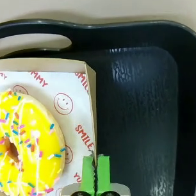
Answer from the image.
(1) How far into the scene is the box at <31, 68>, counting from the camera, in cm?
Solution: 17.5 centimeters.
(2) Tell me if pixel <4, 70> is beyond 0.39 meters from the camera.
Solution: No.
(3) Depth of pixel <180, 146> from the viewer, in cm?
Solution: 19.6 centimeters.
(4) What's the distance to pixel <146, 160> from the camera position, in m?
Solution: 0.210 meters.
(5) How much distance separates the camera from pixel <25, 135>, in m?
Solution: 0.166 meters.
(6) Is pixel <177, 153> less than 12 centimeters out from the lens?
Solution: No.
